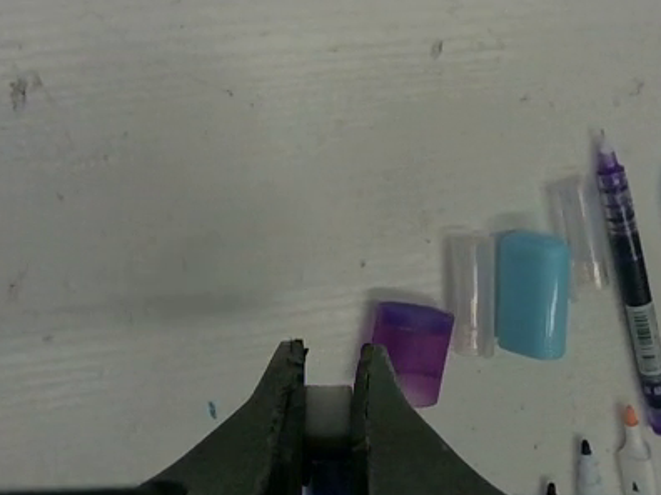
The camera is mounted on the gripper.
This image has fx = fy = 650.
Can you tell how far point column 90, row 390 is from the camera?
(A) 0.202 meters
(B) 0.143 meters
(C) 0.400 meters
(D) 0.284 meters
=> A
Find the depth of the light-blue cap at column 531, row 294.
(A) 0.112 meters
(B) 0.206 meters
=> B
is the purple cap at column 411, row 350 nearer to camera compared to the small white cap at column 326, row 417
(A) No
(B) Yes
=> A
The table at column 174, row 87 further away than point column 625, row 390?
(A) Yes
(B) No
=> B
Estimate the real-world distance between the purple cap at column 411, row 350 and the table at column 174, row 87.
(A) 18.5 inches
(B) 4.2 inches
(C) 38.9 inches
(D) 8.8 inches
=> B
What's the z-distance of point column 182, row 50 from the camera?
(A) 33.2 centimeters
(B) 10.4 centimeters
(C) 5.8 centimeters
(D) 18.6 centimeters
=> D
